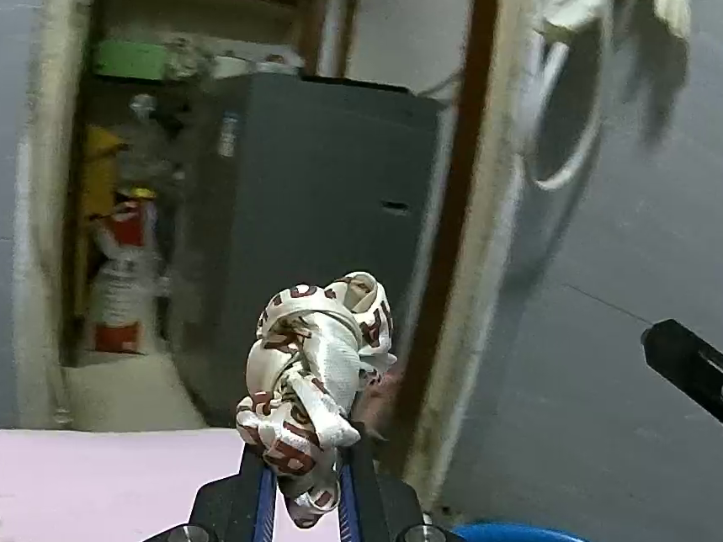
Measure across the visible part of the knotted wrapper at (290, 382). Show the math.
Physical size ≈ 2.7 cm
Endpoints: (246, 366), (353, 407)
Size in the image = √((353 - 246)² + (407 - 366)²) = 115 px
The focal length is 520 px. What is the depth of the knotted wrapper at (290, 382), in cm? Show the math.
Distance from the camera = focal length · physical size / size in the image = 520 · 2.7 / 115 = 12.2 cm
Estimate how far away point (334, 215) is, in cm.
114.9
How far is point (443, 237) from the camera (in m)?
0.944
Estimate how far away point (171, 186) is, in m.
1.586
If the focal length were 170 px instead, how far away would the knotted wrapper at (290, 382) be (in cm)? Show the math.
Distance from the camera = focal length · physical size / size in the image = 170 · 2.7 / 115 = 4.0 cm
